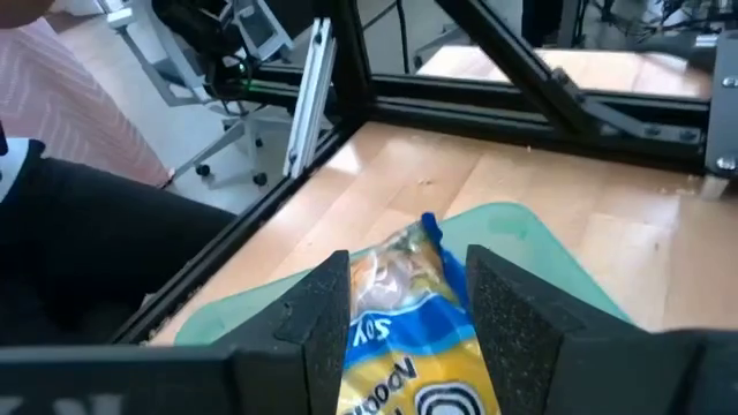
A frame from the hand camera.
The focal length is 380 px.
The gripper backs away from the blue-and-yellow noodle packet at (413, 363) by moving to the left.
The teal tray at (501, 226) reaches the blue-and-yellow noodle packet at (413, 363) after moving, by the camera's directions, 2.9 inches to the left, 2.7 inches down and 3.1 inches back.
